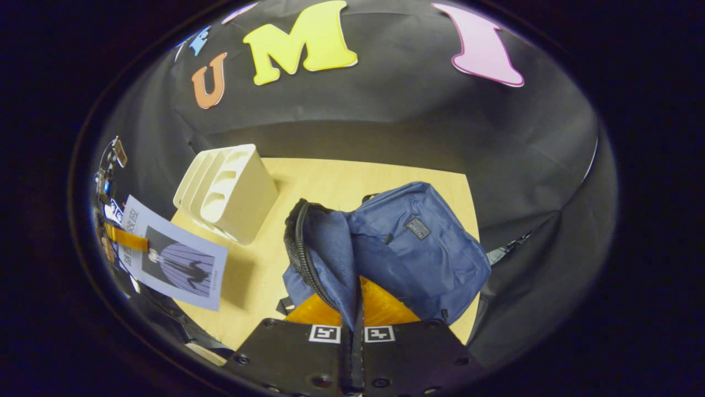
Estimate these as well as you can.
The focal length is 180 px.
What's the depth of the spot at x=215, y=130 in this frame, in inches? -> That's 19.1 inches.
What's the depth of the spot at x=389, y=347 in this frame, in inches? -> That's 2.1 inches.
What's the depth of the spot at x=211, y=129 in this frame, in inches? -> That's 18.7 inches.
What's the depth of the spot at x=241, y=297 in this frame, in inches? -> That's 13.3 inches.
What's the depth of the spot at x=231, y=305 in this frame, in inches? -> That's 12.8 inches.
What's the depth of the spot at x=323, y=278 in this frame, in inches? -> That's 4.1 inches.
